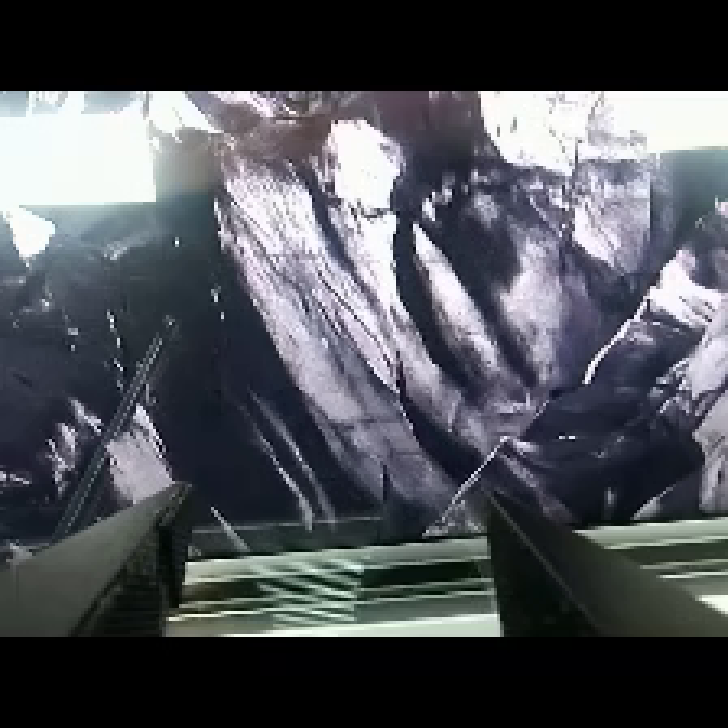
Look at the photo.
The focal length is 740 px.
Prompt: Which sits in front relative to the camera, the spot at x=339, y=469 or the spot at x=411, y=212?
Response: spot at x=411, y=212

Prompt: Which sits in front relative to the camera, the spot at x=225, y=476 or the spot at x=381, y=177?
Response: spot at x=381, y=177

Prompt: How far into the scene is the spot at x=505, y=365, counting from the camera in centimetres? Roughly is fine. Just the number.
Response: 31

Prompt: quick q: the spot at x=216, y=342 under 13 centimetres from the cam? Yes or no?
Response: no

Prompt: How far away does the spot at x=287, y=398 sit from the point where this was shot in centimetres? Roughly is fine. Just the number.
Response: 31

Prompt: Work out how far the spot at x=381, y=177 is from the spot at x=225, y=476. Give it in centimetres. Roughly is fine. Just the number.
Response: 14

